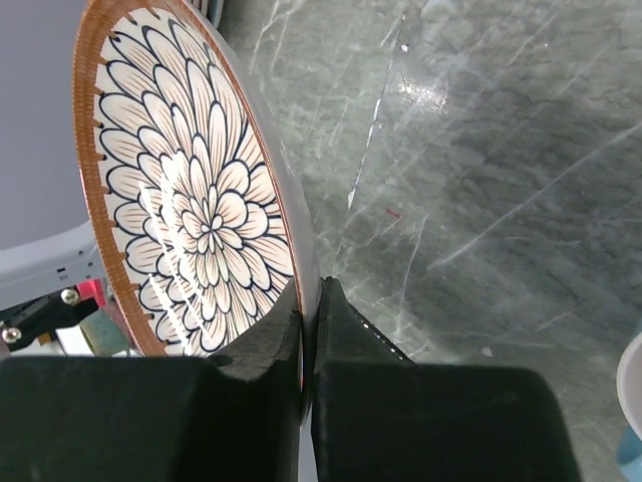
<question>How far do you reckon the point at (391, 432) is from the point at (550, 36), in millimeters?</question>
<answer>About 258 mm apart.</answer>
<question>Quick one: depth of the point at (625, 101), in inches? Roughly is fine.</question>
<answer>Estimated at 8 in.</answer>
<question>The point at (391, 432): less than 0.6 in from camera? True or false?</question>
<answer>False</answer>
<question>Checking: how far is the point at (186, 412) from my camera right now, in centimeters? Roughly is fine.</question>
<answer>I'd say 3 cm.</answer>
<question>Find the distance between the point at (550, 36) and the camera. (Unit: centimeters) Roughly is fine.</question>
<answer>About 22 cm from the camera.</answer>
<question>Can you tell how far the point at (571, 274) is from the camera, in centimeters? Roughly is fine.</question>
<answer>Somewhere near 25 cm.</answer>
